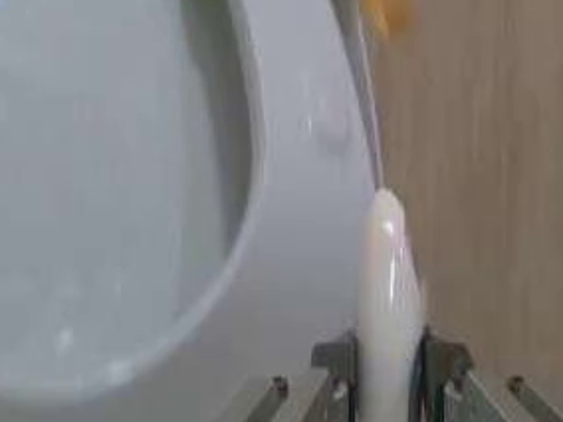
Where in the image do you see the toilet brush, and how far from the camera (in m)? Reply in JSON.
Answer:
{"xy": [387, 304], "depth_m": 0.202}

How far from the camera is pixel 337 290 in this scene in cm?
35.9

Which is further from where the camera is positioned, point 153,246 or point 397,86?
point 397,86

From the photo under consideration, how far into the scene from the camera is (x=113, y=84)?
39.2 centimetres

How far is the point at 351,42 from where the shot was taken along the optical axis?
1.420 ft

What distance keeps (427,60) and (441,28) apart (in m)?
0.03

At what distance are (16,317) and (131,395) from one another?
3.06 inches

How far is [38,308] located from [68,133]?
7.5 centimetres

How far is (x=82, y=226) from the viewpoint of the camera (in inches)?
14.39

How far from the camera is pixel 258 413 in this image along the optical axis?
153 mm

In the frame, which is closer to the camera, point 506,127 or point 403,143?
point 506,127

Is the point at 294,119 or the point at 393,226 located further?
the point at 294,119

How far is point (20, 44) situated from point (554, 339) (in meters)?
0.50

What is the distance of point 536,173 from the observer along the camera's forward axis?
64.3 centimetres

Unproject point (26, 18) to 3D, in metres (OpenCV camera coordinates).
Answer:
(-0.140, -0.081, 0.373)

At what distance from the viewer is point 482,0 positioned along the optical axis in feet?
2.38

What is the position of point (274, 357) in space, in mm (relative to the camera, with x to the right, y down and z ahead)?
(-3, 56, 337)

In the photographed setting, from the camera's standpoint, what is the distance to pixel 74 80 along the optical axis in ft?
1.25
